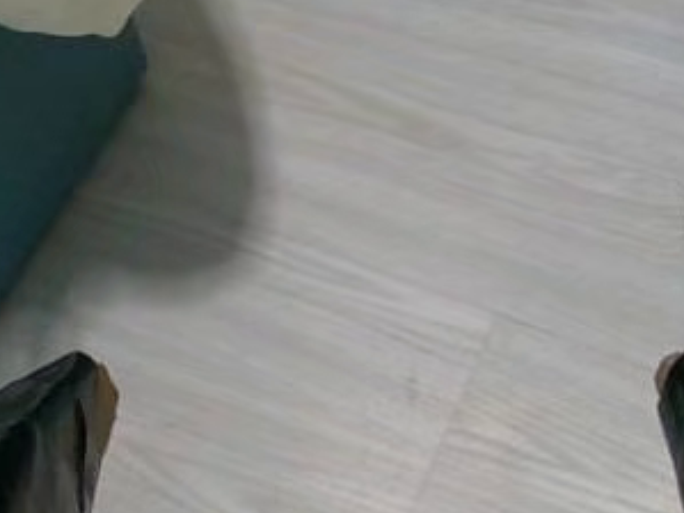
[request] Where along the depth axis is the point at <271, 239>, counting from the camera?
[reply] 62.3 cm.
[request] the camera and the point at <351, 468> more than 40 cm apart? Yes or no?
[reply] Yes
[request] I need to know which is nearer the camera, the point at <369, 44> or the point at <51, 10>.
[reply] That's the point at <51, 10>.
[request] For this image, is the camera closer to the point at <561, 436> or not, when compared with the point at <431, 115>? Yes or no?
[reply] Yes
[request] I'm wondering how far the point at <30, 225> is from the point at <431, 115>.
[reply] About 28.1 cm, straight-line.
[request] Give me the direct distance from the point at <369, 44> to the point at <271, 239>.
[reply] About 16.9 cm apart.
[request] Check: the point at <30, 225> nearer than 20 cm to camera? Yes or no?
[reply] No
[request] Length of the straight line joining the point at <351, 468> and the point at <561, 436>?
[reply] roughly 12.3 cm
